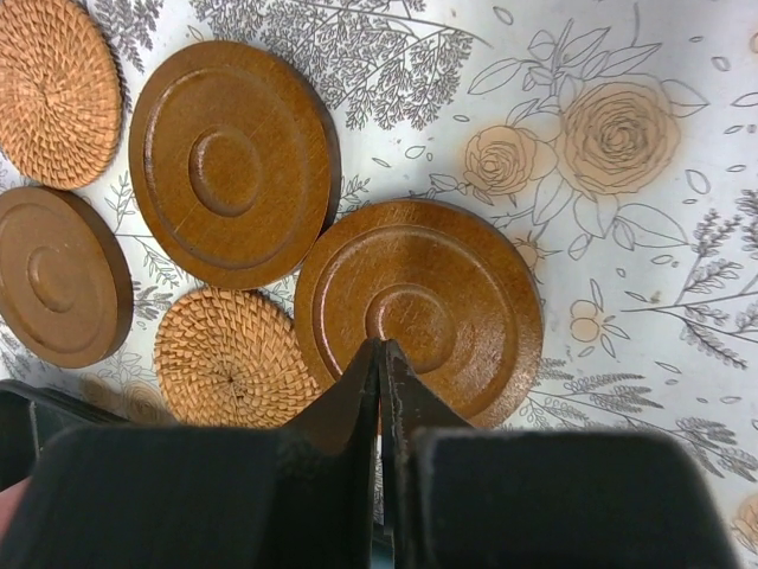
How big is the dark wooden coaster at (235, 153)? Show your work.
Actual size ≈ 10.6 cm
Edge pixels: (234, 43), (234, 287)
Size in pixels = 287 - 43 = 244 px
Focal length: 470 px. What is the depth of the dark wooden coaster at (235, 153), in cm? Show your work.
Distance = focal length × actual size / size in pixels = 470 × 10.6 / 244 = 20.4 cm
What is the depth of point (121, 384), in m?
0.29
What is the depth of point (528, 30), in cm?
16.2
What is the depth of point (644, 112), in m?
0.16
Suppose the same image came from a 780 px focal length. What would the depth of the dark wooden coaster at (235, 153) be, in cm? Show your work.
Distance = focal length × actual size / size in pixels = 780 × 10.6 / 244 = 33.9 cm
